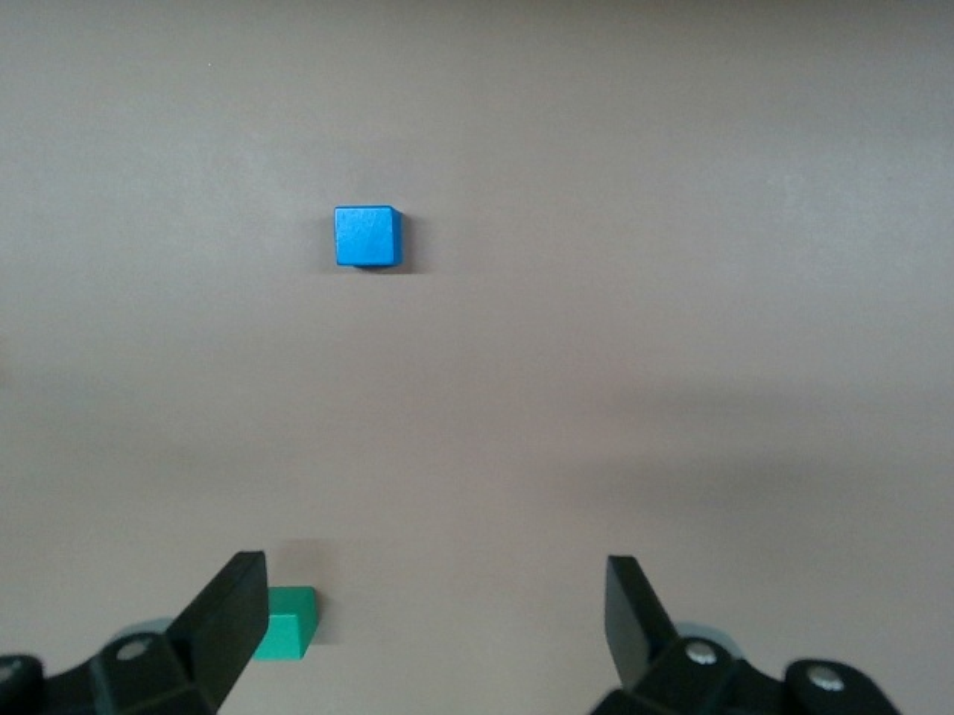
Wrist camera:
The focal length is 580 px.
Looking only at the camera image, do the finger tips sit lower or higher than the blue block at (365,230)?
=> Lower
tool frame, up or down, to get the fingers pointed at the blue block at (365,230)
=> Up
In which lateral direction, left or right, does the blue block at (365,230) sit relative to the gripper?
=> Left
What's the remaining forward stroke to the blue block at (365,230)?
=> 33.9 cm
